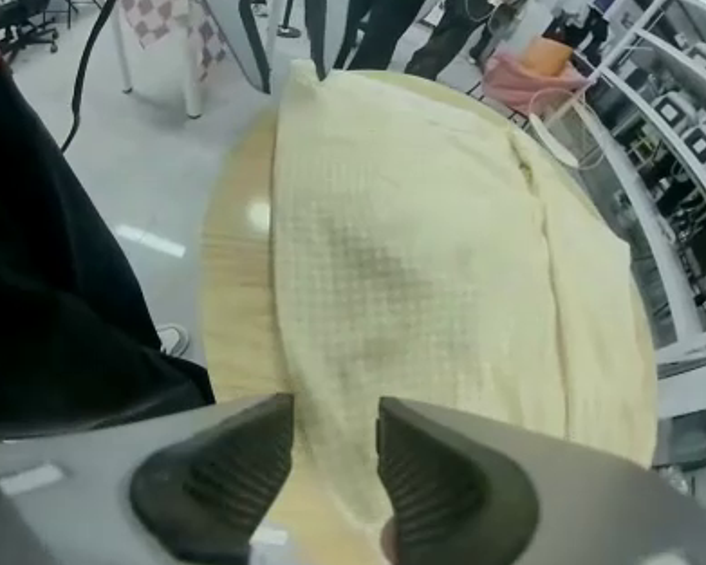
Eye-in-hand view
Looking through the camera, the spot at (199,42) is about 0.769 meters away.
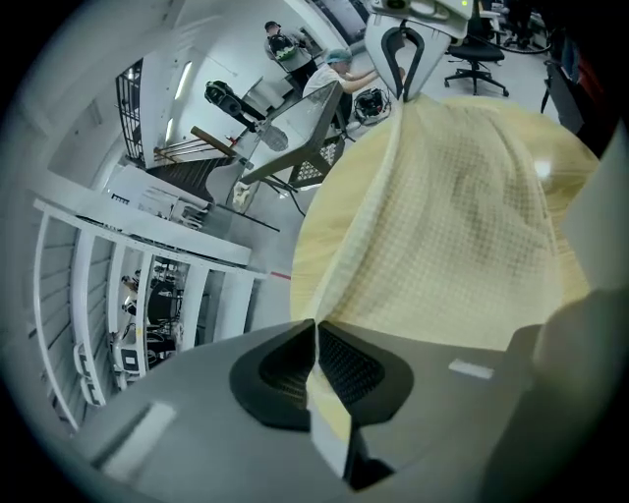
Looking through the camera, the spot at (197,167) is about 3.254 meters away.
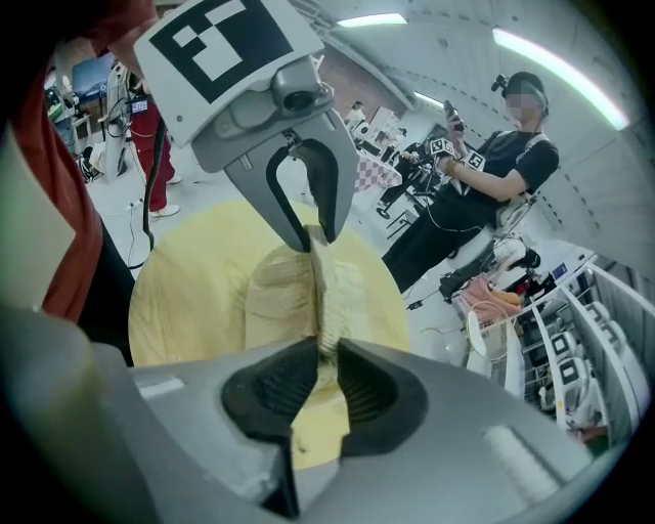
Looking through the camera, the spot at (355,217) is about 2.160 meters away.
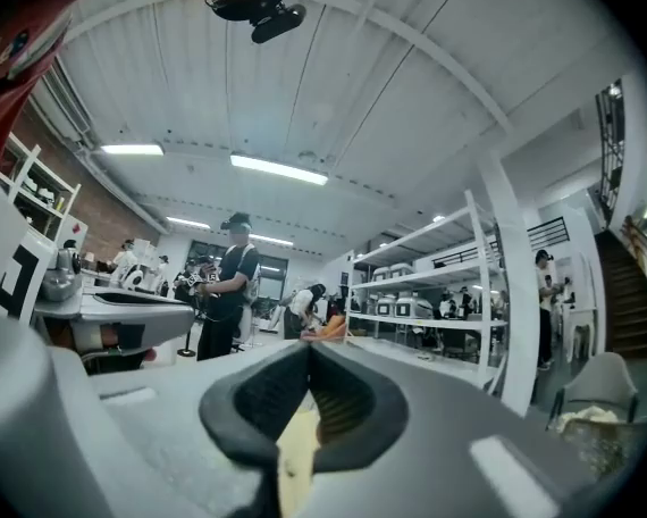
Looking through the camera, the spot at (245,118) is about 1.536 meters away.
